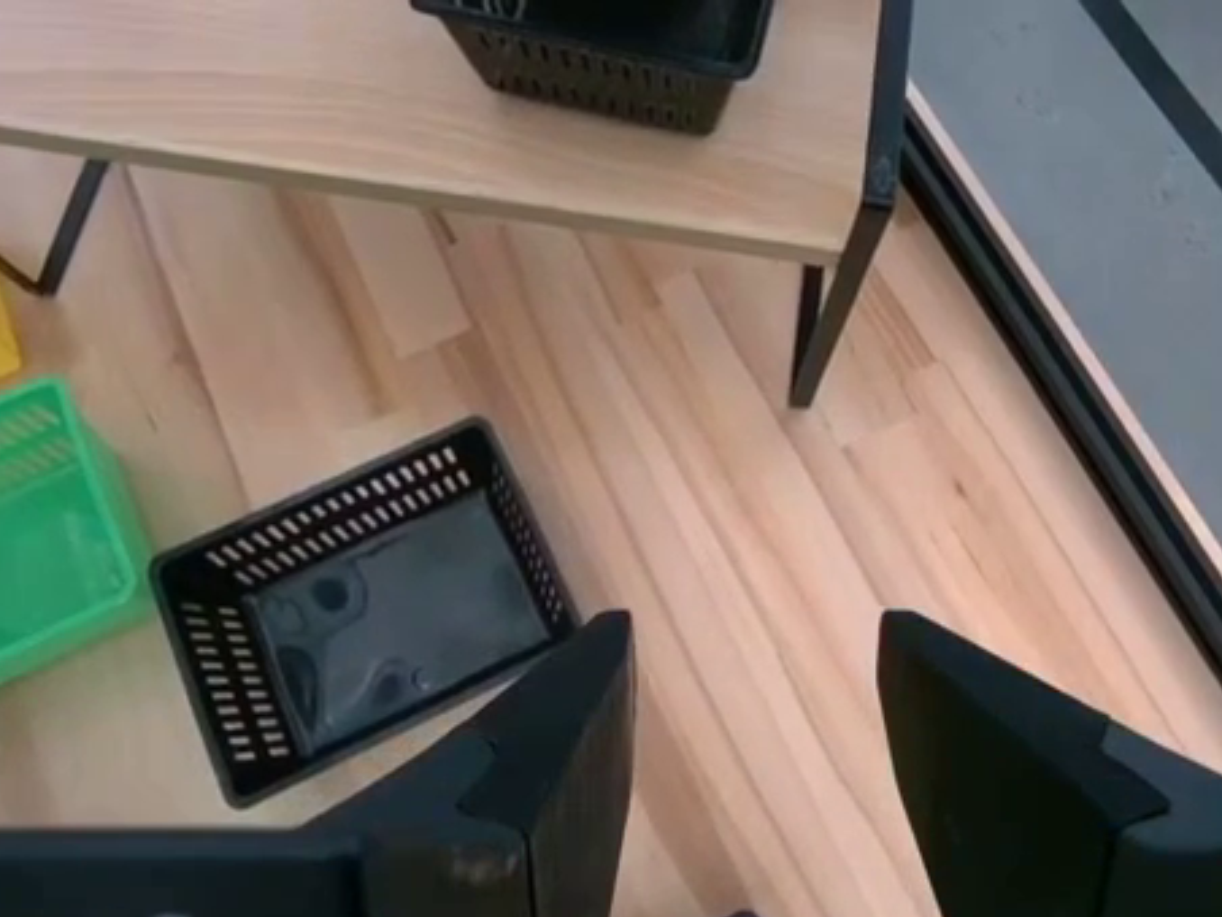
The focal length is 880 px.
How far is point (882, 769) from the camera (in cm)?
40.5
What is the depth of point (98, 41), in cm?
32.6
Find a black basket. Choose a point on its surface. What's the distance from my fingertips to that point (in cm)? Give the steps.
Where the fingertips would meet: at (767, 642), depth ≈ 10.9 cm
Black basket: at (371, 596), depth ≈ 41.8 cm
Ahead = object depth - fingertip depth = 41.8 - 10.9 = 30.9 cm
Right of the fingertips ≈ -16.0 cm
Down from the fingertips ≈ 3.1 cm
Distance = √(ahead² + right² + down²) = √(30.9² + (-16.0)² + 3.1²) = 34.9 cm
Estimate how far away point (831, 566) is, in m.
0.432
